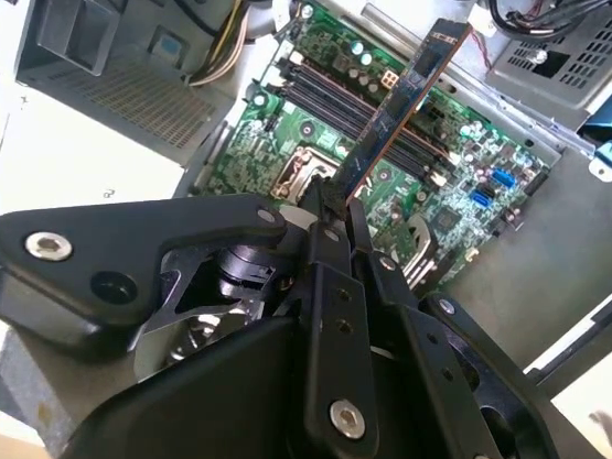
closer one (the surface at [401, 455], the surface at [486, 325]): the surface at [401, 455]
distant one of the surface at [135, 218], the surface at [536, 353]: the surface at [536, 353]
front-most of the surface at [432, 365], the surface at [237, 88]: the surface at [432, 365]
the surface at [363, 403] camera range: 7 centimetres
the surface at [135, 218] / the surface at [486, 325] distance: 33 centimetres
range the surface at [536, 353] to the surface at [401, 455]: 27 centimetres
